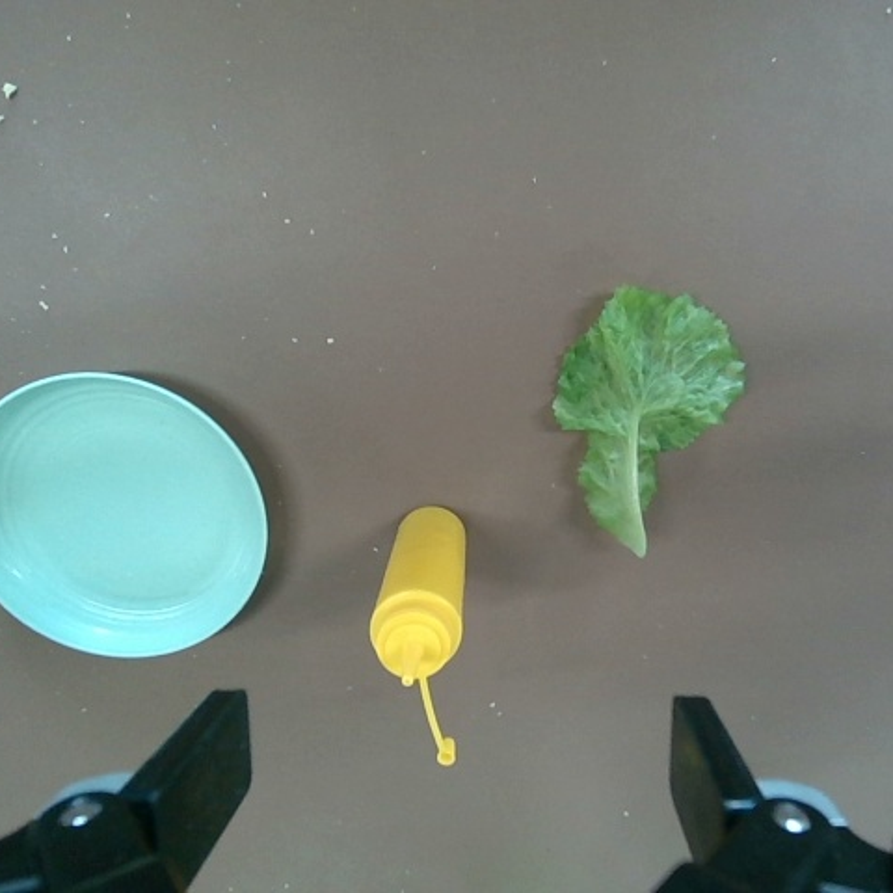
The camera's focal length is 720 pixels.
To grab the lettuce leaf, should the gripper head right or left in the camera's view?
right
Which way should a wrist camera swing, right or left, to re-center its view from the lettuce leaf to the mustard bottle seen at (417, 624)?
left
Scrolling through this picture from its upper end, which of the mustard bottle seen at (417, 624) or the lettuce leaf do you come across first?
the lettuce leaf
